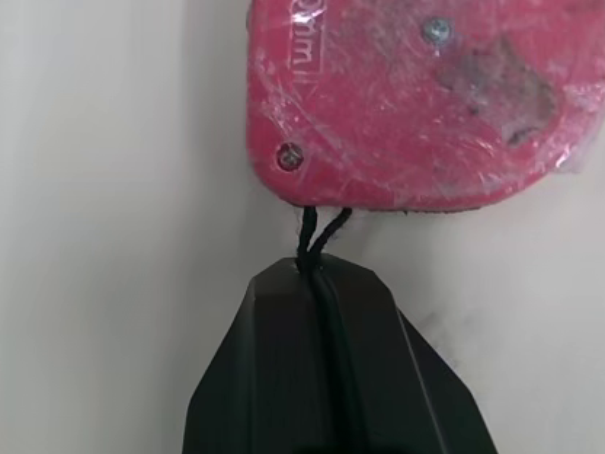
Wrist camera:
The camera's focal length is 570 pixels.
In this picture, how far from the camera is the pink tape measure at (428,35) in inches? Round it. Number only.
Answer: 3
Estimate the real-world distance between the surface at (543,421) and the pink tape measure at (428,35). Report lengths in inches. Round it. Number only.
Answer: 3
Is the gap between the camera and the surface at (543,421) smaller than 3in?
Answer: no
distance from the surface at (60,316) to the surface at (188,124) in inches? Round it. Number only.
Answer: 2
